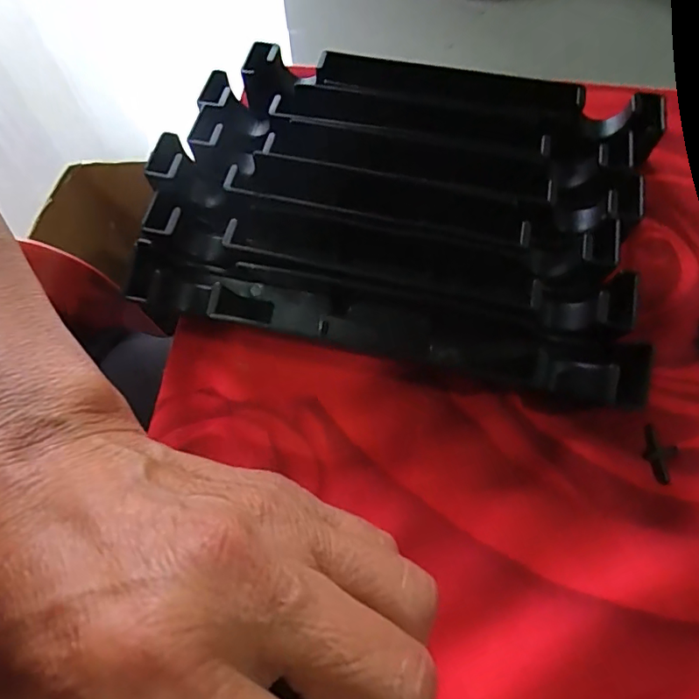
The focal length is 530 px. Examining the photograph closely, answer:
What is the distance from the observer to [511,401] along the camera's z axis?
0.21m

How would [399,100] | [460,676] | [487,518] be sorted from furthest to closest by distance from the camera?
[399,100] > [487,518] > [460,676]

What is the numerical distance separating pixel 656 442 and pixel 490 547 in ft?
0.26

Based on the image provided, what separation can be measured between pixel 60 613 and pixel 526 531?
0.15m

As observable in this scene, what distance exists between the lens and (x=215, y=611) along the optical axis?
10.3cm

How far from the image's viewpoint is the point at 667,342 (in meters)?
0.22

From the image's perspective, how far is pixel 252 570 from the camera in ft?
0.36

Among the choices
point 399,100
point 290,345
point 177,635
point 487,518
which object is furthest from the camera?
point 399,100

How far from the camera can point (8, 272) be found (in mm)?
187

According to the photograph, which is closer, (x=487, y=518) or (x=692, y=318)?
(x=487, y=518)

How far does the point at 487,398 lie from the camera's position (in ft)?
0.70

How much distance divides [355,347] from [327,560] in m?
0.11

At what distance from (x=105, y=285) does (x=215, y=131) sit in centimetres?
11.7

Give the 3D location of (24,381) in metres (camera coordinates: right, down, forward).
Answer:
(-0.096, 0.009, 0.155)

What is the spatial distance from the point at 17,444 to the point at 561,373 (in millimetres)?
182

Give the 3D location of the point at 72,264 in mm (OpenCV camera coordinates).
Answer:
(-149, -45, 282)

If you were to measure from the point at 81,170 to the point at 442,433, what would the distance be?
52.8cm

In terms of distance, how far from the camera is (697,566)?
7.15 inches

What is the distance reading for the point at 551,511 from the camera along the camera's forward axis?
0.641ft

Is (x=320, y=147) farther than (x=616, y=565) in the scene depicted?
Yes

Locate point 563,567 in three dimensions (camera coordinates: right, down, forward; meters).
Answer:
(0.076, 0.077, 0.186)

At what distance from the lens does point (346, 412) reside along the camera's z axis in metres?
0.21

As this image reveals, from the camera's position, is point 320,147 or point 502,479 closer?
point 502,479
